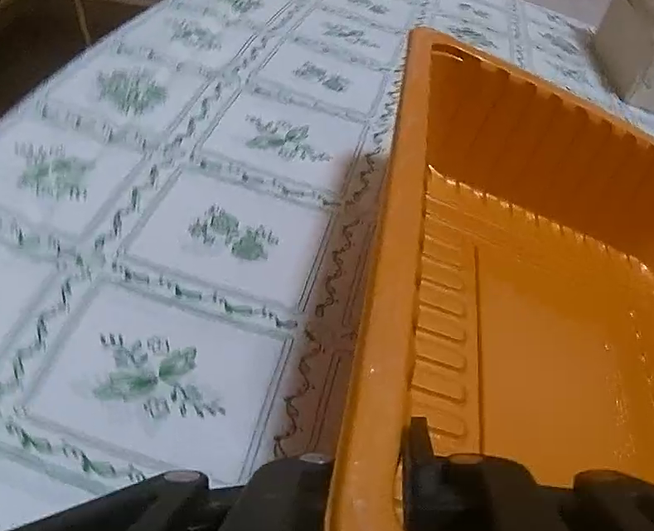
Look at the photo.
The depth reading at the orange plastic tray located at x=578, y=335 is 27 centimetres.
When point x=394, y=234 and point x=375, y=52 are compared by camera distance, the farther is point x=375, y=52.
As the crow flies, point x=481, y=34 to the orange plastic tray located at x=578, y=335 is 38 centimetres.
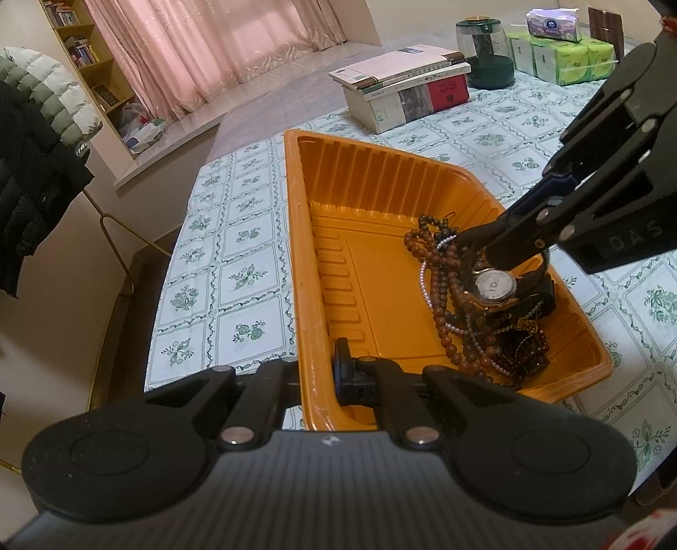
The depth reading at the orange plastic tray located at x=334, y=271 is 24 centimetres.
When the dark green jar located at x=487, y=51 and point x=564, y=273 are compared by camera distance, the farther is the dark green jar located at x=487, y=51.
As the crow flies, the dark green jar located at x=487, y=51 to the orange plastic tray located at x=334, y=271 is 64 centimetres.
